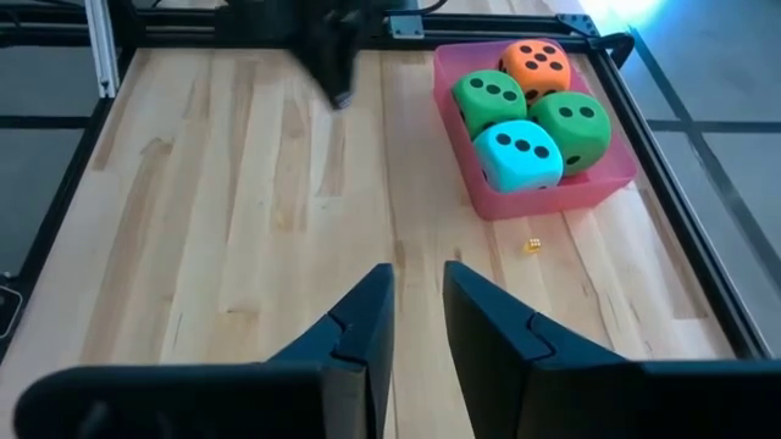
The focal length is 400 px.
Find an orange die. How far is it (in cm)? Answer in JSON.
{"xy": [535, 62], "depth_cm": 51.1}
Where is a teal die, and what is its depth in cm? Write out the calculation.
Pixel: (519, 154)
Opposite edges: (482, 165), (557, 147)
Size in pixels = sqrt((557 - 482)^2 + (165 - 147)^2) = 77 px
Physical size ≈ 8.5 cm
Depth = focal length * physical size / size in pixels = 400 * 8.5 / 77 = 44.2 cm
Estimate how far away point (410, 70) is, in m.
0.616
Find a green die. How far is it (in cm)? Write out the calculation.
Pixel: (568, 111)
Opposite edges: (554, 93), (596, 161)
Size in pixels = sqrt((596 - 554)^2 + (161 - 93)^2) = 80 px
Physical size ≈ 9.6 cm
Depth = focal length * physical size / size in pixels = 400 * 9.6 / 80 = 48.0 cm
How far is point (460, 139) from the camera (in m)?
0.495
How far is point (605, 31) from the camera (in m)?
0.671
